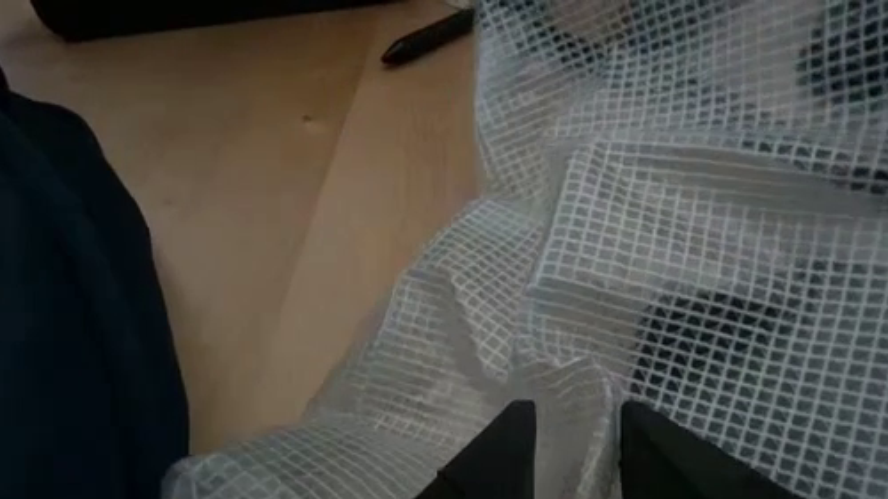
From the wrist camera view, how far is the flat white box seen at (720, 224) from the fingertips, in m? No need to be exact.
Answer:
~0.08 m.
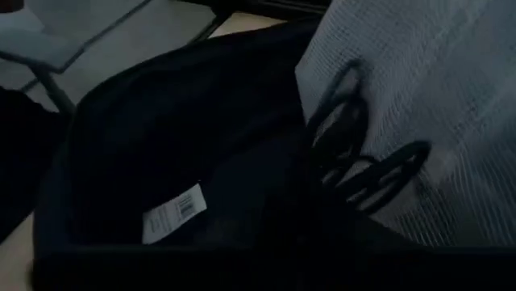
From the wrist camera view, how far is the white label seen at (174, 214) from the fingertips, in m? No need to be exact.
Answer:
~0.13 m.
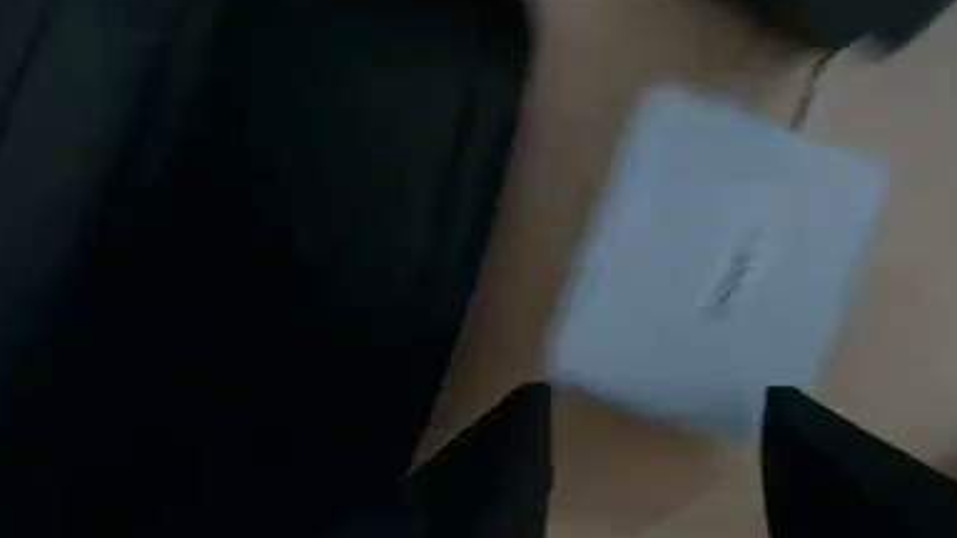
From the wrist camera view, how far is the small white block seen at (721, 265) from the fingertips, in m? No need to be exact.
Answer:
~0.04 m.
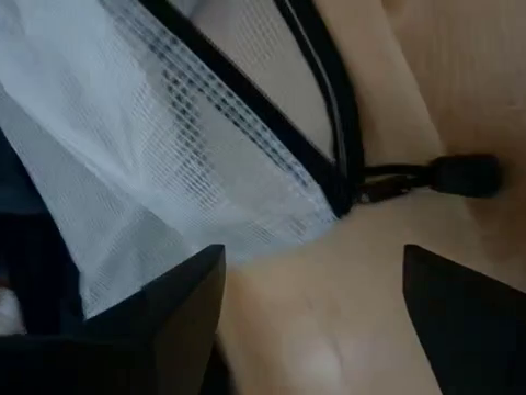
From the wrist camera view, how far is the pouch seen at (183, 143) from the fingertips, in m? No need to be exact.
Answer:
~0.06 m.
